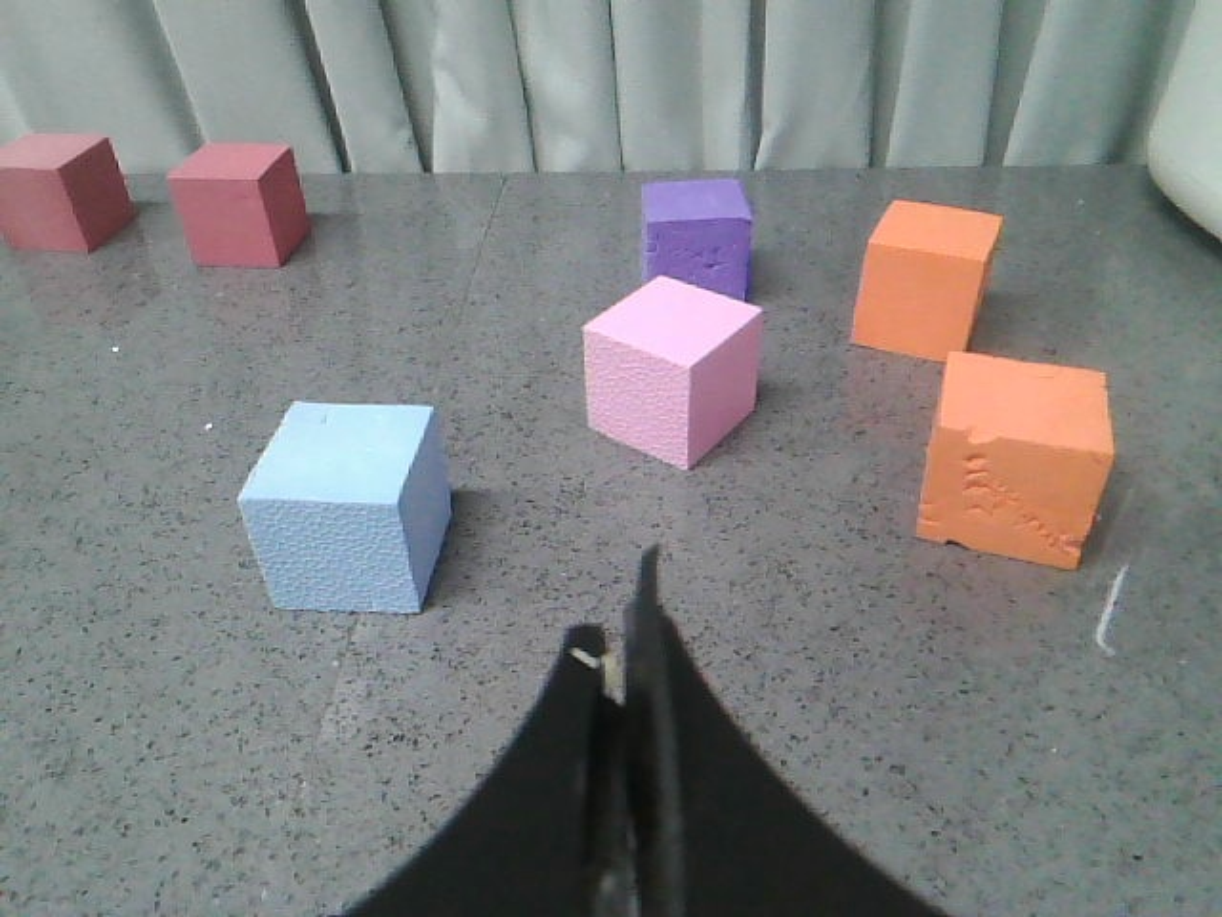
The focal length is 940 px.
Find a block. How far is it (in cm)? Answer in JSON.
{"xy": [346, 495], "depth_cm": 34.3}
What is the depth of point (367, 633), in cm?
36.9
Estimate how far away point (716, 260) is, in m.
0.54
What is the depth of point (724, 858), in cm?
6.7
